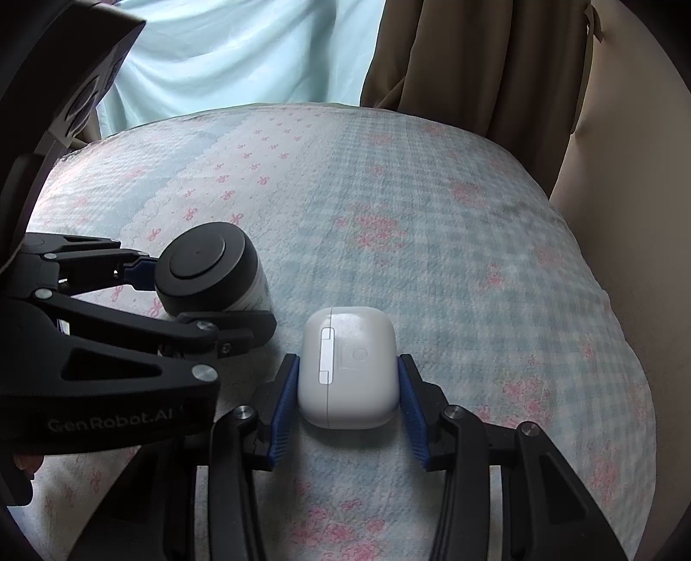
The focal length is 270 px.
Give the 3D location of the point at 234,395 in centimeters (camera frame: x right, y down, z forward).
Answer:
(-4.9, 4.4, 10.3)

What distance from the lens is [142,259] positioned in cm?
10.0

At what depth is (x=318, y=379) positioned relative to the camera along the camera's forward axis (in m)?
0.092

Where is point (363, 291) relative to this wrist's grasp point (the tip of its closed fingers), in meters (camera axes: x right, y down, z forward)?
(0.008, -0.039, 0.009)

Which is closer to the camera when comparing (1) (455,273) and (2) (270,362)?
(2) (270,362)

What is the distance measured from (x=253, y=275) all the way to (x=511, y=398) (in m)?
0.128

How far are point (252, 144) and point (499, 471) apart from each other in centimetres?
33.9

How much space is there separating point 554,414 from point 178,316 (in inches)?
6.87

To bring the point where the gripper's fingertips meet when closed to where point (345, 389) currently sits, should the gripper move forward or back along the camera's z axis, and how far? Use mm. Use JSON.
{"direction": "back", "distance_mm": 39}

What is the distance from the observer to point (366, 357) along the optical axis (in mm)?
98

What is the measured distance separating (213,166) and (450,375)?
266 millimetres

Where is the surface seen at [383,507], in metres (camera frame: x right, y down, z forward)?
(0.014, 0.081, 0.077)

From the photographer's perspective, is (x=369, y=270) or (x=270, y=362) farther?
(x=369, y=270)

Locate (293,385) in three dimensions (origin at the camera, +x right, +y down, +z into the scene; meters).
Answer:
(-0.019, 0.033, 0.093)

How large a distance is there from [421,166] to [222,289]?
22.3 centimetres

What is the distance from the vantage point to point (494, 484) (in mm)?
77

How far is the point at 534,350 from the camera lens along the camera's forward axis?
11.7 cm

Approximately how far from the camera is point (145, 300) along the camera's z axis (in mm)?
129

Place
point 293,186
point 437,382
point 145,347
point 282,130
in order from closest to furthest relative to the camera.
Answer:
point 145,347 < point 437,382 < point 293,186 < point 282,130

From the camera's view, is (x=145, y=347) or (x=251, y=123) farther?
(x=251, y=123)

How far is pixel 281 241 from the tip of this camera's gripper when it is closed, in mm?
86

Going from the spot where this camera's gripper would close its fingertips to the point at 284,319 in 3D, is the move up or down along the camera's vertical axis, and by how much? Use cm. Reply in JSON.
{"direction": "up", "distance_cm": 2.5}

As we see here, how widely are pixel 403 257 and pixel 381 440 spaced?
10.1 cm

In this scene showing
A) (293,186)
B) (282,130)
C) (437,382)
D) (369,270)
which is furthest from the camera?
(282,130)

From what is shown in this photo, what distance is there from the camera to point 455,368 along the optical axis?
0.113m

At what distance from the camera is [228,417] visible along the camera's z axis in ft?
0.224

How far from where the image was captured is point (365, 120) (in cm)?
31.5
